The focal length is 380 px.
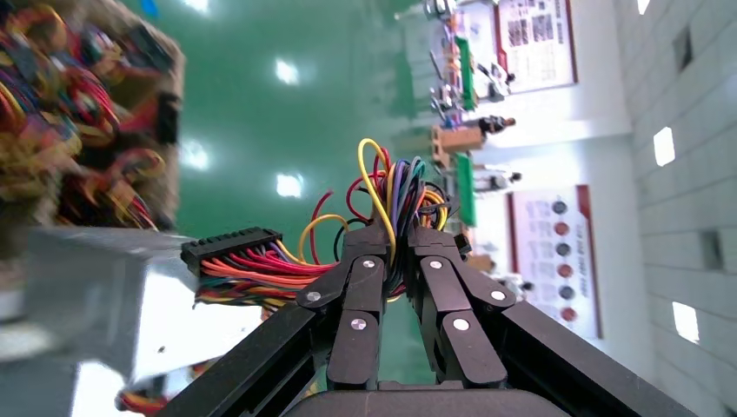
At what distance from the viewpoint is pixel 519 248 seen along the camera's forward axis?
4.461 meters

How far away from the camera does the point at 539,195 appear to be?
14.767 feet

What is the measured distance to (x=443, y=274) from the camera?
109 mm

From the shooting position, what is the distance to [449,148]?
4.466 metres

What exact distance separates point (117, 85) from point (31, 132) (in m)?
0.121

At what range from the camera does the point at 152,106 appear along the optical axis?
372mm

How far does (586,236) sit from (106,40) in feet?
15.731

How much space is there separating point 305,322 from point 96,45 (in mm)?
345

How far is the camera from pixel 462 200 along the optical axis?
420.9cm

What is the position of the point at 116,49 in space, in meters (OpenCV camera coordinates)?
(-0.227, -0.145, 0.333)

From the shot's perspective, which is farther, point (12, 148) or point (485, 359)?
point (12, 148)

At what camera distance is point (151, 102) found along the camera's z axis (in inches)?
14.76

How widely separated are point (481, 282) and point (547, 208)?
4807mm

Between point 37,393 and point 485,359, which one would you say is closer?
point 485,359

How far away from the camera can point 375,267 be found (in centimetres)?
11.5

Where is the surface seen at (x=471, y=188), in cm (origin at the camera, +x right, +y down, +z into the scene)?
(110.3, -27.2, 416.6)

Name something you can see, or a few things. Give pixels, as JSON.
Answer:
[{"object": "wires", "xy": [262, 265]}, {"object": "grey box", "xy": [104, 296]}]

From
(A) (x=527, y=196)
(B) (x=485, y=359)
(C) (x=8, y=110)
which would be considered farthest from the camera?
(A) (x=527, y=196)
